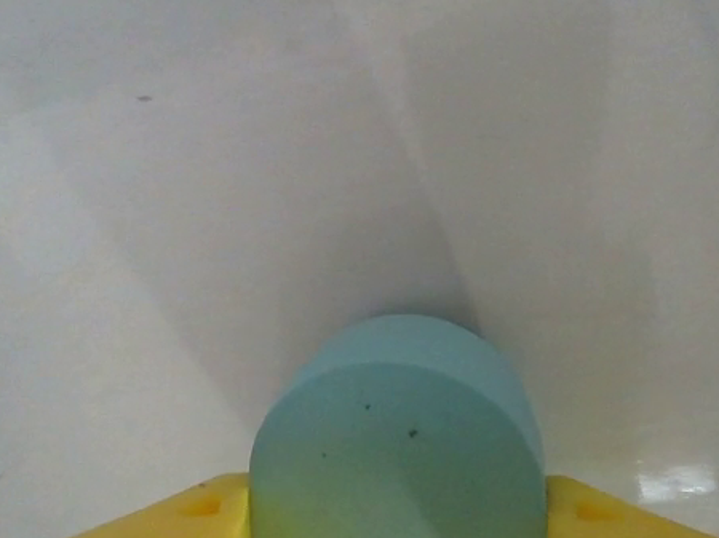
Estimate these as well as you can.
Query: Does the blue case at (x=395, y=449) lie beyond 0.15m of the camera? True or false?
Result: false
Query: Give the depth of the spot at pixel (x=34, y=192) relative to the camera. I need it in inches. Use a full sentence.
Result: The range from the camera to the spot at pixel (x=34, y=192) is 4.2in.
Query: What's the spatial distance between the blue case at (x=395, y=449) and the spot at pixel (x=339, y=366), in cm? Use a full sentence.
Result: From the blue case at (x=395, y=449) to the spot at pixel (x=339, y=366) it is 1.2cm.
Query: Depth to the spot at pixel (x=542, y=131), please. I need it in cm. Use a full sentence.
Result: From where the picture was taken, the spot at pixel (x=542, y=131) is about 8.9cm away.
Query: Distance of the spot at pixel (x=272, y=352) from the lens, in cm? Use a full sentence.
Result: The spot at pixel (x=272, y=352) appears at a camera distance of 10.7cm.
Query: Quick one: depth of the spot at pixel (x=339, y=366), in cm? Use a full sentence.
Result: The distance from the camera to the spot at pixel (x=339, y=366) is 7.9cm.
